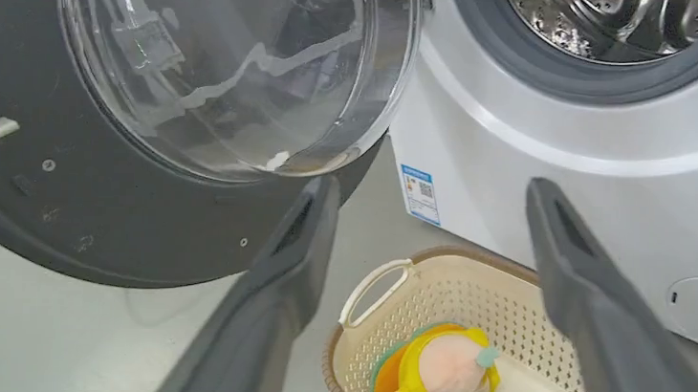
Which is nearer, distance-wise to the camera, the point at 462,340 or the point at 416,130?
the point at 462,340

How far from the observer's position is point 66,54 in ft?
1.013

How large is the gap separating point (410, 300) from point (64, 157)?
0.410 metres

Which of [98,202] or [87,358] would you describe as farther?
[87,358]

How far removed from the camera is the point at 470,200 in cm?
70.1

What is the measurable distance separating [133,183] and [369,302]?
0.442m

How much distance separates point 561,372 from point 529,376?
1.90 inches

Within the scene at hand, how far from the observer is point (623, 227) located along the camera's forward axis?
0.512 metres

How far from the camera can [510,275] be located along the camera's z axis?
21.26 inches

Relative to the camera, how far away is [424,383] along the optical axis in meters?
0.483

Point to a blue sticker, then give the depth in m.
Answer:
(421, 192), 0.791 m

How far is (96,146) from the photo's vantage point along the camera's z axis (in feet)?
1.110

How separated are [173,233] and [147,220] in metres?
0.025

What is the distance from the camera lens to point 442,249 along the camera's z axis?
0.588 metres

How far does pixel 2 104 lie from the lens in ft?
0.949

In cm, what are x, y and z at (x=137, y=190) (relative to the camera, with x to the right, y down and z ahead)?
(-15.0, -0.5, 36.0)

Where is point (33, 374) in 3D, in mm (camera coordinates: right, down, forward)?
(-497, 282, 825)

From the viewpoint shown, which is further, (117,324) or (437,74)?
(117,324)
